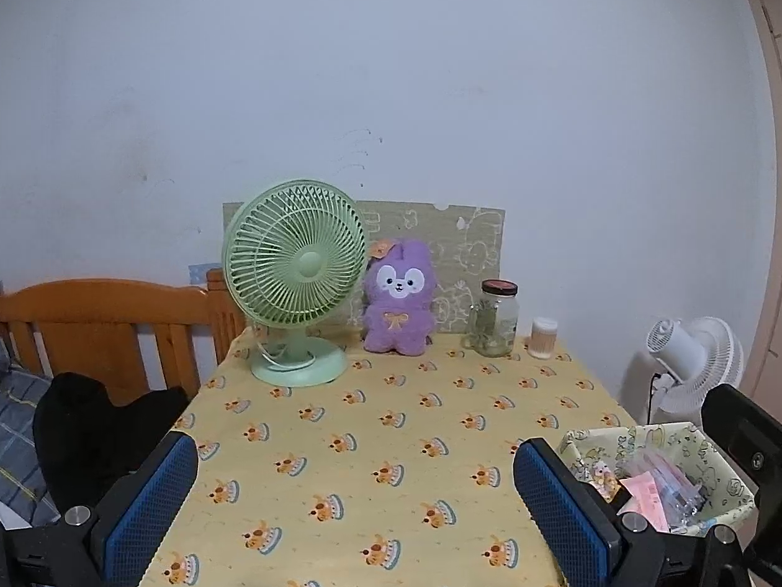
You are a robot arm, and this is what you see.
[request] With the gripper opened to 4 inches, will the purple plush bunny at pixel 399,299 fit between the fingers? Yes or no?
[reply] no
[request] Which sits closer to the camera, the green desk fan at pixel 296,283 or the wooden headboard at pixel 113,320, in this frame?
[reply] green desk fan
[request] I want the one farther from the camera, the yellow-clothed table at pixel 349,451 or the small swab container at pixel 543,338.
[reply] small swab container
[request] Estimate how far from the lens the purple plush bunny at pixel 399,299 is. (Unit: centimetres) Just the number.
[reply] 69.8
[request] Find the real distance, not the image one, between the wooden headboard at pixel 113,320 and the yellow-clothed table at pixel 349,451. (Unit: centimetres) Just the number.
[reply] 70.8
